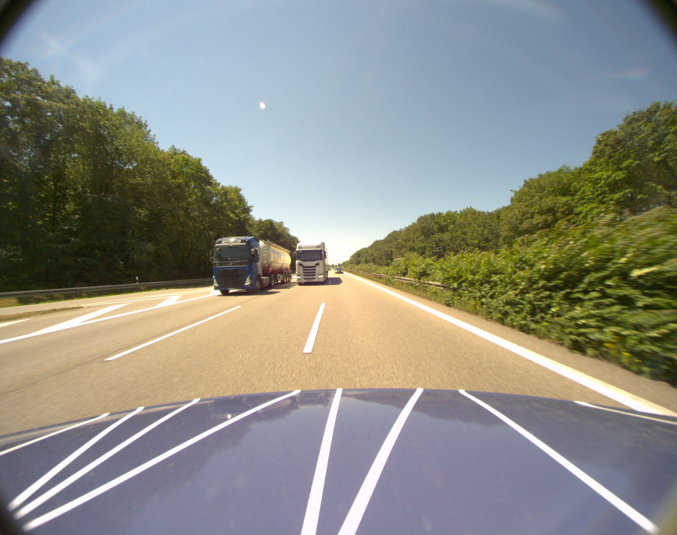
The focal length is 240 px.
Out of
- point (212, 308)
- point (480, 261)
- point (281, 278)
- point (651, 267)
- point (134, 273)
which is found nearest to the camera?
point (651, 267)

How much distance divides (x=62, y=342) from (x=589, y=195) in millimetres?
46860

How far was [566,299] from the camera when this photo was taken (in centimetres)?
461

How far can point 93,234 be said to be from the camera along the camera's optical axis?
22.1 m

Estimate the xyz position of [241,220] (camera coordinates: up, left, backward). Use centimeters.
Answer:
(883, 1748, -4213)

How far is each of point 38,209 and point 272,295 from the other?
2812cm

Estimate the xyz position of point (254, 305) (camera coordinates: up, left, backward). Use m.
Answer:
(-1.62, 3.90, -10.90)

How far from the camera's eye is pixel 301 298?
1281 cm

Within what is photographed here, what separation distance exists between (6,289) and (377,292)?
1080 inches

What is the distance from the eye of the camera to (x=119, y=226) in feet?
77.3

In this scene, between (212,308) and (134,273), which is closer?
(212,308)

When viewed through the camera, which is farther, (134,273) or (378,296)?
(134,273)

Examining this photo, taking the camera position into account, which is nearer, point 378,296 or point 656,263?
point 656,263

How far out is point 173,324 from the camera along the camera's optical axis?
7543 millimetres

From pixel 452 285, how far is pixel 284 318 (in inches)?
243

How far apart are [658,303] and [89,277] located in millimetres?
32927

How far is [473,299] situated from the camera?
7832mm

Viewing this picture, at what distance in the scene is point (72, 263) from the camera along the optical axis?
21.0 m

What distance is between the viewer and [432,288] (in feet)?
36.2

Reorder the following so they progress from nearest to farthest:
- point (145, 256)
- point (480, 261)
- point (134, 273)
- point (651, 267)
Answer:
point (651, 267), point (480, 261), point (145, 256), point (134, 273)

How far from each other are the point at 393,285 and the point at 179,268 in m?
31.0

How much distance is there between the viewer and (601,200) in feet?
93.9

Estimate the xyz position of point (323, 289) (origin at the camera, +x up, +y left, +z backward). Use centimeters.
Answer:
(-143, 120, -1749)
